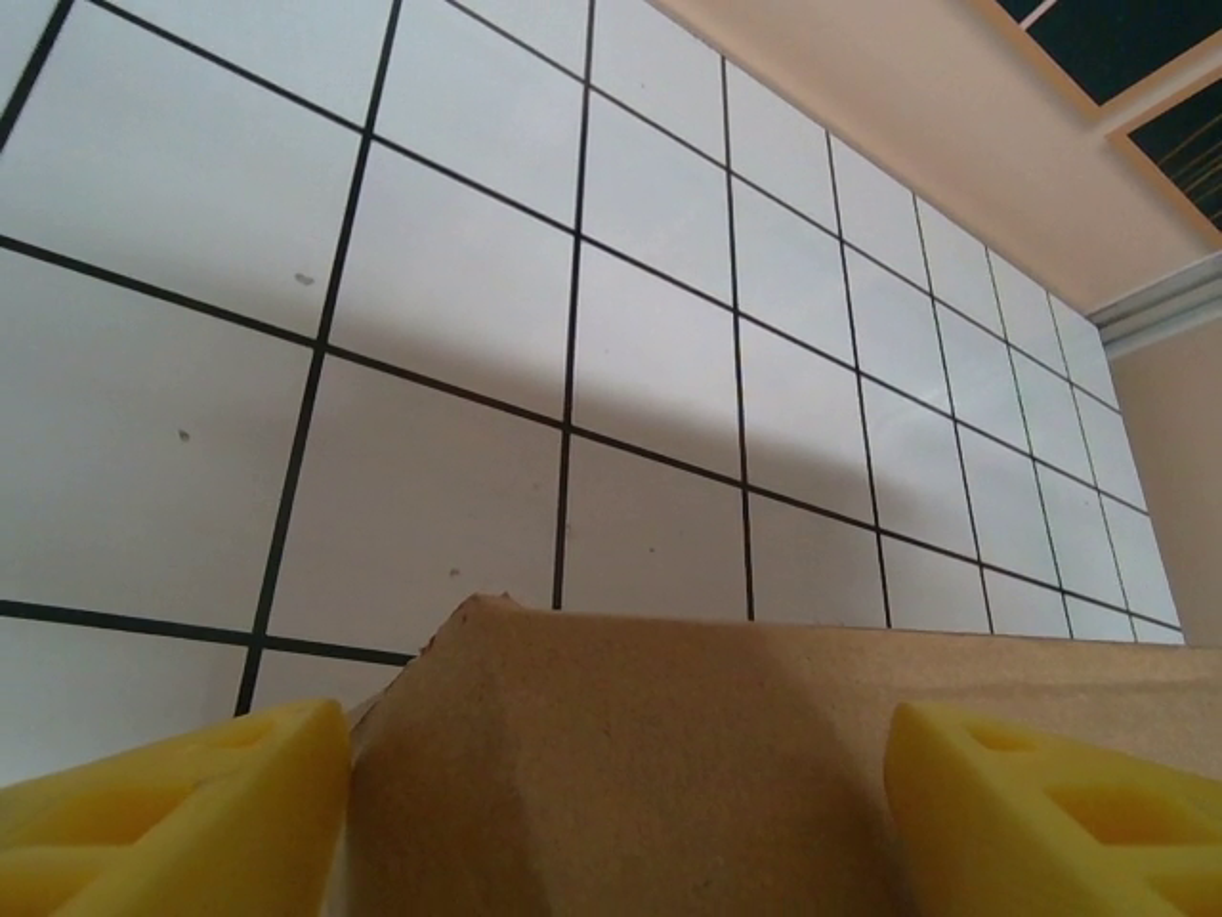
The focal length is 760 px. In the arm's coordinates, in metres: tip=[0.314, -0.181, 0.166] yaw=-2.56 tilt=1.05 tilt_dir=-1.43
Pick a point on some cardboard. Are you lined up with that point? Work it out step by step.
Cardboard: pixel (558, 763)
Where the gripper would land if it went straight down: (618, 737)
Offset right in the picture: about -0.012 m
Offset up in the picture: about -0.004 m
Picture right, in the arm's axes = (cos(yaw), sin(yaw)) = (cos(-2.56), sin(-2.56)) = (-0.836, -0.549)
Picture up, in the arm's axes = (-sin(yaw), cos(yaw)) = (0.549, -0.836)
Move = offset right * picture right + offset up * picture up = -0.012 * (-0.836, -0.549) + (-0.004) * (0.549, -0.836) = (0.008, 0.010) m
Goal = tip + move = (0.314, -0.181) + (0.008, 0.010) = (0.322, -0.171) m
Length of the move = sqrt(0.008^2 + 0.010^2) = 0.013 m
Lined up (within 0.02 m)? 0.013 < 0.02, so yes
